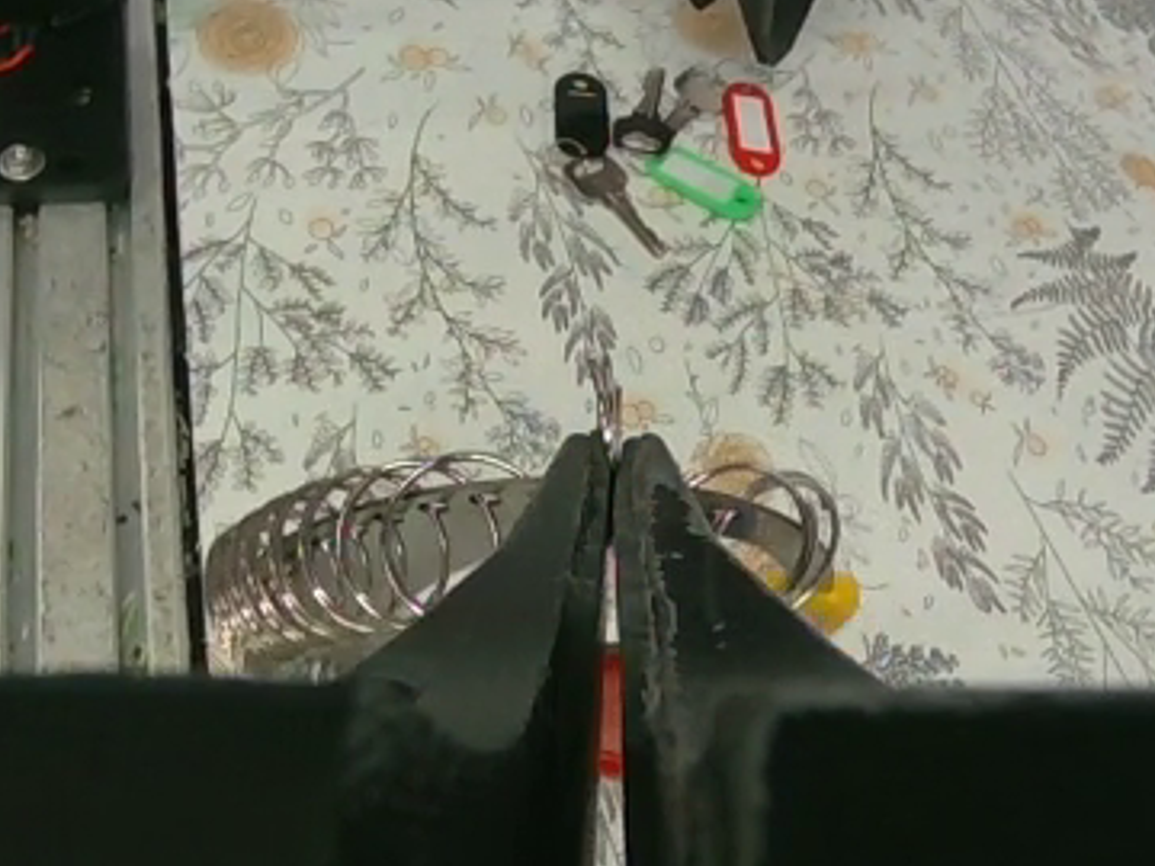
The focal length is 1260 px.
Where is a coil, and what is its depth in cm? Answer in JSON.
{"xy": [344, 559], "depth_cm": 50.4}
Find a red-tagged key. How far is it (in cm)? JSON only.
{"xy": [752, 113], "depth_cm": 53.3}
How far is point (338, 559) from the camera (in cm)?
50.3
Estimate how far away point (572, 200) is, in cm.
48.8
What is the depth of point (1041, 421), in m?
0.484
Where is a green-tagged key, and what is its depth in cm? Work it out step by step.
Position in the image: (681, 168)
Edge pixels: (655, 158), (758, 210)
Span in pixels = √((758 - 655)² + (210 - 158)²) = 115 px
Actual span ≈ 4.6 cm
Distance = focal length · actual span / span in pixels = 1260 · 4.6 / 115 = 50.4 cm
